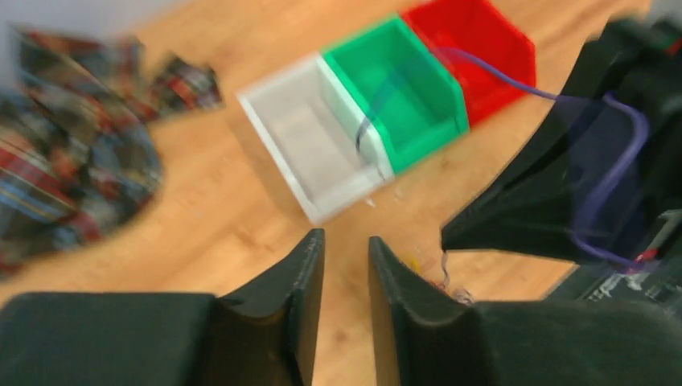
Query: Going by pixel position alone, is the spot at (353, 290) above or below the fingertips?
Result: below
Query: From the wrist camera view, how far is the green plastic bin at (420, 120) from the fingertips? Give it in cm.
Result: roughly 38.9 centimetres
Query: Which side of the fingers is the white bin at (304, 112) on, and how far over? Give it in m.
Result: left: 0.069 metres
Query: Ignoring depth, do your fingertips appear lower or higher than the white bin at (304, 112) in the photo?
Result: lower
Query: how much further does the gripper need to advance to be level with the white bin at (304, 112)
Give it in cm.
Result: roughly 33.9 centimetres
